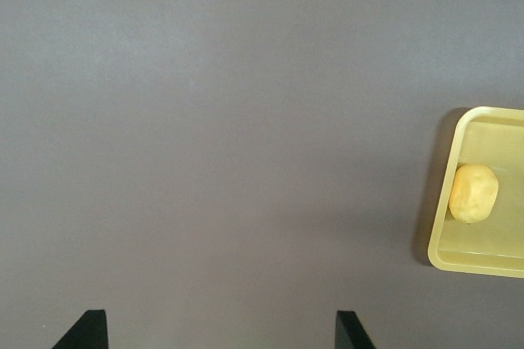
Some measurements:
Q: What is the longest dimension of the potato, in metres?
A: 0.088
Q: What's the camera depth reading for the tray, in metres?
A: 0.628
